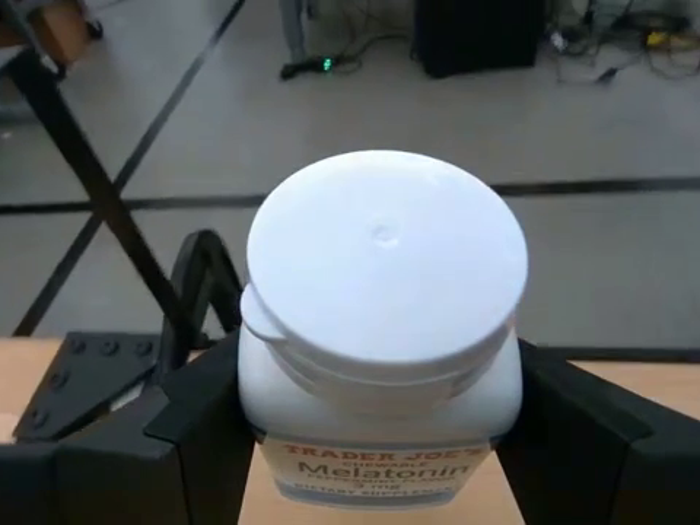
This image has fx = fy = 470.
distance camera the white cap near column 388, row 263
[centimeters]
6.5
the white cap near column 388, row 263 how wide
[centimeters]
3.7
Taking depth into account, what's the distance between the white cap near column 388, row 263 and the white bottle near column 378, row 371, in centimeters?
1.5
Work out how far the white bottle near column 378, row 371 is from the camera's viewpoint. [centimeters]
6.0
